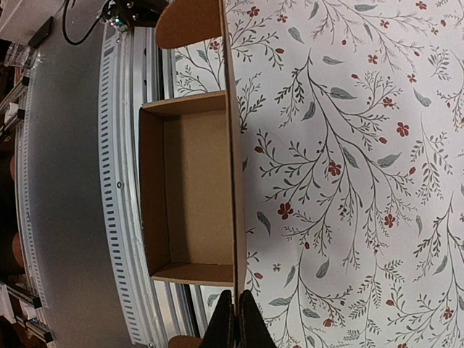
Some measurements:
Q: How far does the box at column 191, row 155 sit to either side of the jaws? Answer in centimetres. No need to be exact. Leave out the unit. Use signs: + is right.
A: -5
Q: How much more forward travel do the fingers need to be level with the box at column 191, row 155? Answer in centimetres. No need to be exact. Leave out the unit.
A: 19
